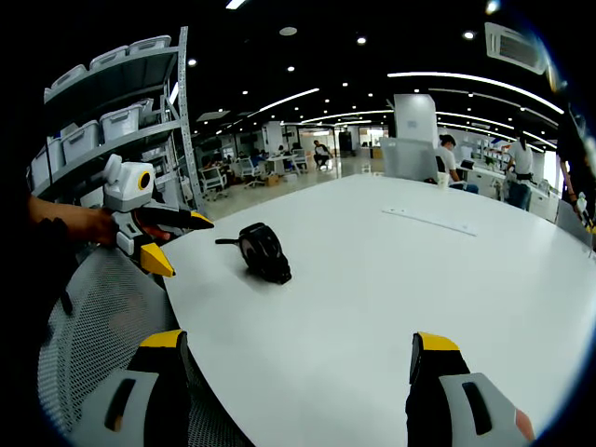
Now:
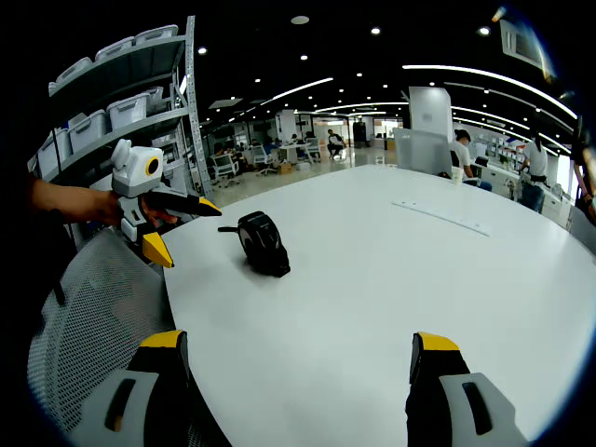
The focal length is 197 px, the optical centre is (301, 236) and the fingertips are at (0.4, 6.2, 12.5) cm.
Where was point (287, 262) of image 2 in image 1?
[288, 269]
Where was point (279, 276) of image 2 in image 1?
[281, 283]
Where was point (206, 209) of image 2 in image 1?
[198, 223]
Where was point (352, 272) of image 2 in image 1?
[349, 277]
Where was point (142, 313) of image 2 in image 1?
[148, 323]
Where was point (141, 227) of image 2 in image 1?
[137, 239]
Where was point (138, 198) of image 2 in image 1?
[131, 213]
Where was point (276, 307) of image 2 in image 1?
[278, 314]
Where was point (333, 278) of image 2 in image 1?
[332, 283]
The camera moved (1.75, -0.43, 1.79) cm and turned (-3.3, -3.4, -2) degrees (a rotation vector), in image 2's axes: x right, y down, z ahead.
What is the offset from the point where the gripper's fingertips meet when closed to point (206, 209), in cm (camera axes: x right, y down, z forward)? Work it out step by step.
Same point in image 1: (198, 223)
Lens distortion: too large to triangulate
Depth by eye ≈ 25.9 cm
Right of the camera ≈ -13.7 cm
Down from the camera ≈ -3.8 cm
Offset = (right, down, depth) - fingertips = (-13.7, -3.8, 25.9) - (0.4, 6.2, 12.5) = (-14.1, -10.0, 13.4) cm
If I closed now, would that point be between the fingertips? no
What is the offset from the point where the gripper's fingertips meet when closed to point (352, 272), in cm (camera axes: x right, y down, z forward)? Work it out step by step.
Same point in image 1: (349, 277)
Lens distortion: small
With the camera's turn undone = (349, 277) rotated by (3.3, 3.4, 2) degrees = (360, 268)
Parallax in x = 360 - 352 = 8 px, too small to triangulate
Depth by eye ≈ 28.8 cm
Right of the camera ≈ 7.7 cm
Down from the camera ≈ 5.4 cm
Offset = (right, down, depth) - fingertips = (7.7, 5.4, 28.8) - (0.4, 6.2, 12.5) = (7.3, -0.8, 16.3) cm
If I closed now, would that point be between the fingertips? no
